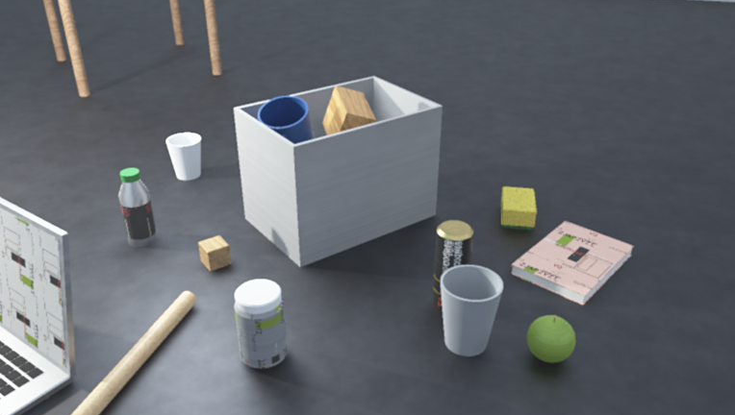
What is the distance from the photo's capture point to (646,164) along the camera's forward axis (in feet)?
4.77

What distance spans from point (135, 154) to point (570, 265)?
979mm

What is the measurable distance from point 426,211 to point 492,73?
92.5cm

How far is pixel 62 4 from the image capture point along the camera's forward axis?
170.3 centimetres

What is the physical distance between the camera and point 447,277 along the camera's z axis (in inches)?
35.96

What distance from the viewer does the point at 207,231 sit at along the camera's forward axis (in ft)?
3.95

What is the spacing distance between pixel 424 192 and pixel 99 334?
595 millimetres

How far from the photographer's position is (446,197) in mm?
1319

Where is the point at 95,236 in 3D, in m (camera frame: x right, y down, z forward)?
(-0.487, 0.053, 1.187)

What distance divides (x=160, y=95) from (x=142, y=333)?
1037mm

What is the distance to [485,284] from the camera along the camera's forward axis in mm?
922

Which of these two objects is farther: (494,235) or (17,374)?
(494,235)

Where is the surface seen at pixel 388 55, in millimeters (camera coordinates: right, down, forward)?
(69, -504, 2182)

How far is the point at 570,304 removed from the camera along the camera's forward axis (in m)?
1.02

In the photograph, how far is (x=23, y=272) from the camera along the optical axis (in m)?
0.87

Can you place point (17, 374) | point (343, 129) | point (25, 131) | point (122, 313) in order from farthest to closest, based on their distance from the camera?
point (25, 131) → point (343, 129) → point (122, 313) → point (17, 374)

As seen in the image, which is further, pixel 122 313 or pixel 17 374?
pixel 122 313
